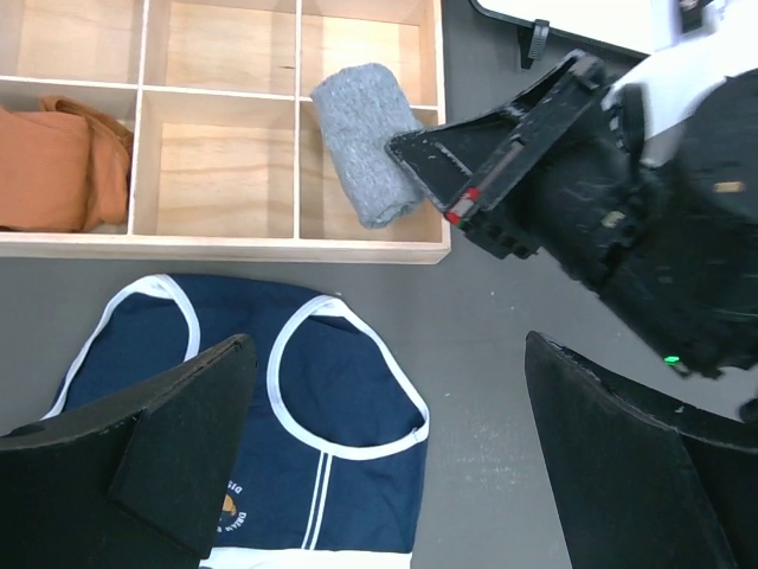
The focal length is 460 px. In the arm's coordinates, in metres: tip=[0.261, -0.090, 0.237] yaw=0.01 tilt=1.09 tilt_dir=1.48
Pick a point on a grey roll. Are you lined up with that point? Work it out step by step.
Grey roll: at (361, 103)
Spot straight below the gripper: (340, 366)
Offset right in the picture ≈ 0.003 m
Offset up in the picture ≈ 0.155 m
Picture right, in the arm's axes = (cos(yaw), sin(yaw)) = (cos(0.01), sin(0.01)) = (1.000, 0.010)
Picture up, in the arm's axes = (-sin(yaw), cos(yaw)) = (-0.010, 1.000)
Move = offset right · picture right + offset up · picture up = 0.003 · (1.000, 0.010) + 0.155 · (-0.010, 1.000) = (0.001, 0.155) m
Goal = tip + move = (0.261, -0.090) + (0.001, 0.155) = (0.262, 0.065) m
Length of the move = √(0.001² + 0.155²) = 0.155 m
Lined up (within 0.02 m)? 0.155 ≥ 0.02, so no
